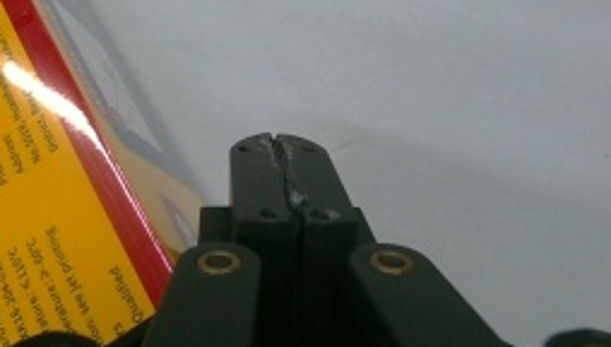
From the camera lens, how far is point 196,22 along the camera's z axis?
15.4 centimetres

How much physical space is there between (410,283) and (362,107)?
0.078m

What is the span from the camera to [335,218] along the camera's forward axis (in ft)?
0.271

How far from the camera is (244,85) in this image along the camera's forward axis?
0.482 ft

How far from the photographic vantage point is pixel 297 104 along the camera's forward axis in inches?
5.67

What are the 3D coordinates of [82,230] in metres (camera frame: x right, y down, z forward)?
(-0.048, 0.012, 0.109)

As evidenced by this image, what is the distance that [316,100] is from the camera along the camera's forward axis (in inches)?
5.68

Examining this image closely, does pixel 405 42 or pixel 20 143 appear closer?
pixel 20 143

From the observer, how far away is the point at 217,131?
14.4 cm

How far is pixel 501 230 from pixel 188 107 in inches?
3.46

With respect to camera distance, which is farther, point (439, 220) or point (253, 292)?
point (439, 220)

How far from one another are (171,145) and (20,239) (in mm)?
48

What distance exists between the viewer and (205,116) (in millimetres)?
145

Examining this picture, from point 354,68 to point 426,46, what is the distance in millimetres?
21

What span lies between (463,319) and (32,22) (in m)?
0.134

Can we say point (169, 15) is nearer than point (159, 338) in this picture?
No

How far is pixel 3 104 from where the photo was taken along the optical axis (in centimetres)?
12.7

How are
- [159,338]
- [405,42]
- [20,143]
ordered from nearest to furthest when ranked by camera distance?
[159,338] → [20,143] → [405,42]

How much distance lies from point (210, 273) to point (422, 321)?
28 millimetres

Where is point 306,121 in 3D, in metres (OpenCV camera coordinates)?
(0.000, -0.014, 0.142)

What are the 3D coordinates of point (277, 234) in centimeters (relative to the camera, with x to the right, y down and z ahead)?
(-0.5, 0.9, 8.1)

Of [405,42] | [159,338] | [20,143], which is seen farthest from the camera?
[405,42]

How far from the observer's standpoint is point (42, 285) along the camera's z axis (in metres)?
0.105
